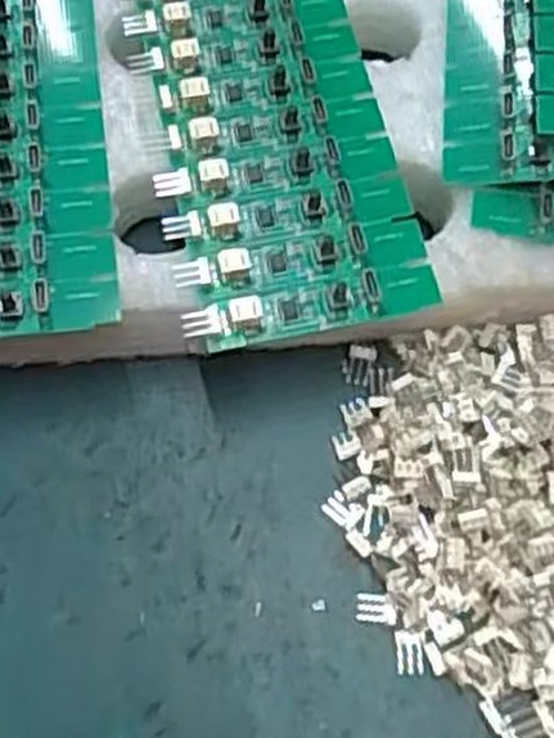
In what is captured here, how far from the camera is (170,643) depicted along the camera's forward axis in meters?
0.263

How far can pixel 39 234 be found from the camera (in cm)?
25.9

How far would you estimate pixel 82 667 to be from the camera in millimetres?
260

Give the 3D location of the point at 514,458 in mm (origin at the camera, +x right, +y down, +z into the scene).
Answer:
(64, 23, 272)

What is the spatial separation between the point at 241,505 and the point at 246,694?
4.7 cm

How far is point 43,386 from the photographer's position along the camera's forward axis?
0.952 ft

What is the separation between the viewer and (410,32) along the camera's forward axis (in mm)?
300

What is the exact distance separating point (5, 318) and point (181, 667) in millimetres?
99

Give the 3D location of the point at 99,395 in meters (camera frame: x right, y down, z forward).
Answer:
(-0.051, 0.007, 0.289)

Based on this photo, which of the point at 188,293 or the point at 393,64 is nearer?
the point at 188,293

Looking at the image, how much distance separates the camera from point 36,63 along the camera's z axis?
28.4cm

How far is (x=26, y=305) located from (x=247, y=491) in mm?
79

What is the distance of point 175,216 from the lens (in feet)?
0.878

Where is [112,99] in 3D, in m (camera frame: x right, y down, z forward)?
(-0.047, -0.078, 0.282)

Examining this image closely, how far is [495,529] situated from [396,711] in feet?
0.170

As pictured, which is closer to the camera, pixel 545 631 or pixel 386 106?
pixel 545 631

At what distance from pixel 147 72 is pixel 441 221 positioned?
9.5cm

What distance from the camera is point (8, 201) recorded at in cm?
26.5

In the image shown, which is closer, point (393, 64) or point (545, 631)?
point (545, 631)

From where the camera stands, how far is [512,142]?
0.273 m

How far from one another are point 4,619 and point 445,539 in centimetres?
11.6
